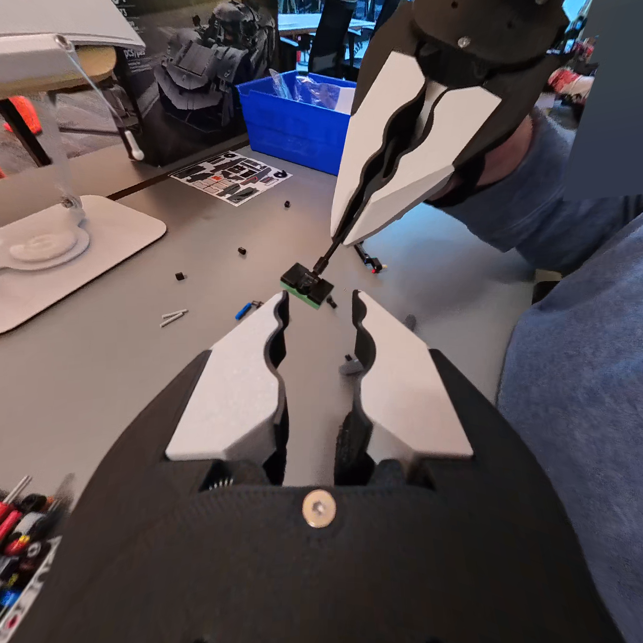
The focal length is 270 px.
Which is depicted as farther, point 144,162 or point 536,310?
point 144,162

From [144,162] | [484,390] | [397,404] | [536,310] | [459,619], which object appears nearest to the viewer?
[459,619]

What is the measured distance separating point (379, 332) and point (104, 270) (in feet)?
1.137

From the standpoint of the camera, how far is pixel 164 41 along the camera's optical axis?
0.404 meters

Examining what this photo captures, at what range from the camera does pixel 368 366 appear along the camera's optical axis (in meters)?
0.095

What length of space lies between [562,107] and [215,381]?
196.1 centimetres

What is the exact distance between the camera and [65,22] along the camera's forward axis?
252 millimetres

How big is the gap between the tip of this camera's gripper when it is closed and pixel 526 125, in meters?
0.190

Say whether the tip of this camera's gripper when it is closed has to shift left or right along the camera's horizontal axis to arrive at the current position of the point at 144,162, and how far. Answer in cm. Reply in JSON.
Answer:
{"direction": "left", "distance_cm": 31.9}

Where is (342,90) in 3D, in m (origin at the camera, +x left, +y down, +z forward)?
(-0.043, -0.479, 0.559)

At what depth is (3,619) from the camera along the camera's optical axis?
129 millimetres

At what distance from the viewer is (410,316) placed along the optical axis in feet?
0.980

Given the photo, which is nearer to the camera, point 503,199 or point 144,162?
point 503,199

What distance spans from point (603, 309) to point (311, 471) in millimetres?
244

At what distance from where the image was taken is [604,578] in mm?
125

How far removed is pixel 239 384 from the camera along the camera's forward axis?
0.080 m

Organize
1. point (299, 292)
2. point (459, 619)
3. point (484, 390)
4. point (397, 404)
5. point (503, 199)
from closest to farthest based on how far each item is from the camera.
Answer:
point (459, 619)
point (397, 404)
point (299, 292)
point (503, 199)
point (484, 390)

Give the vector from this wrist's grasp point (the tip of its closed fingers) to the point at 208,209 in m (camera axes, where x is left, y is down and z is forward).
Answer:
(0.172, -0.155, 0.259)

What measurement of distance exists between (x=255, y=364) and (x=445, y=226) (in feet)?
1.454

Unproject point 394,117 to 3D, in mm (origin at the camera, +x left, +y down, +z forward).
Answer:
(-38, -105, 139)

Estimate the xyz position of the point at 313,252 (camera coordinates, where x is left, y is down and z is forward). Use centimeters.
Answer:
(1.1, -9.5, 36.8)

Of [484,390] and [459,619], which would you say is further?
[484,390]

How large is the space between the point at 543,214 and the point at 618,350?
0.135m

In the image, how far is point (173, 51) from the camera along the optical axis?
42.0 centimetres

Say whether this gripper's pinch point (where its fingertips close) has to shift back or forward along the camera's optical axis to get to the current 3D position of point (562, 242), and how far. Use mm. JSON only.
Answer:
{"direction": "forward", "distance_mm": 117}

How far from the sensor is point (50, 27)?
0.241m

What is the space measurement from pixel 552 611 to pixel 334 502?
0.034 m
